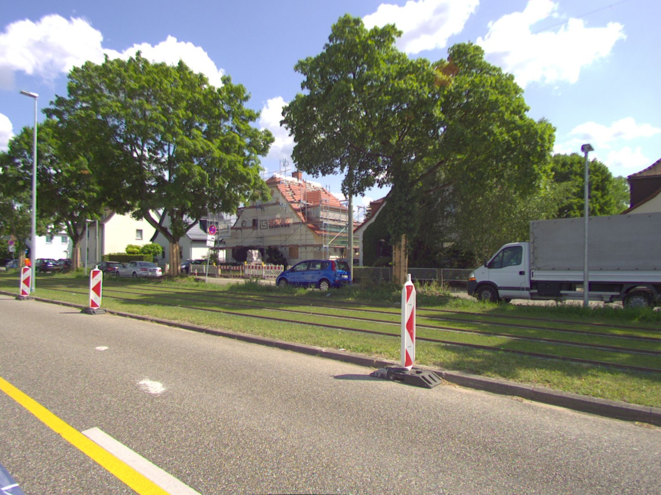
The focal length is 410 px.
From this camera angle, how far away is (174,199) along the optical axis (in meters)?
23.4

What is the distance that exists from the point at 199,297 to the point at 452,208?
603 inches

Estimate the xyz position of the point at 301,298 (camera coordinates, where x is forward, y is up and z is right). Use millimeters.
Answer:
(16091, -1962, -1136)

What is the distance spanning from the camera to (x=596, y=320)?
34.7 feet

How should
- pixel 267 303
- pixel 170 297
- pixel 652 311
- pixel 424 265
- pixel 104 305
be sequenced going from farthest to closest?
pixel 424 265 → pixel 170 297 → pixel 267 303 → pixel 104 305 → pixel 652 311

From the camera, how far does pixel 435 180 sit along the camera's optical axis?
978 inches

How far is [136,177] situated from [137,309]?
15.3 m

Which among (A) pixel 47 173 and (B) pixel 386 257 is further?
(A) pixel 47 173

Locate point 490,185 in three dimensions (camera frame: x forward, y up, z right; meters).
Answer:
(14.52, 2.06, 5.44)

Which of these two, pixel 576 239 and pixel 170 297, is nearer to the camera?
pixel 576 239

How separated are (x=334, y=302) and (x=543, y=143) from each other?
860 cm

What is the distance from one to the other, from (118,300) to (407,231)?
446 inches

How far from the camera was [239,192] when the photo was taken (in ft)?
99.0

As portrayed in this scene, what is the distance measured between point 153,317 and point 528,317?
956 centimetres

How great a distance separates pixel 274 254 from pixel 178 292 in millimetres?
19049

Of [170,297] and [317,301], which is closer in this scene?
[317,301]

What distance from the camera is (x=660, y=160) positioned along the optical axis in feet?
83.2

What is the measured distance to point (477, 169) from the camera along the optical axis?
14.5 metres

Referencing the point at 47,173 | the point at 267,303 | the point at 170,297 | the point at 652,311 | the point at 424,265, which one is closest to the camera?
the point at 652,311

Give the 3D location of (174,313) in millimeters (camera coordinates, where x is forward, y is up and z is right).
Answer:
(11222, -1787, -4346)

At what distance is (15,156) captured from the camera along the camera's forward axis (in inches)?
1309

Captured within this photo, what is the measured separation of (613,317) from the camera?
1079cm

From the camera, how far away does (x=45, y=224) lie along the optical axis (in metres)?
45.9
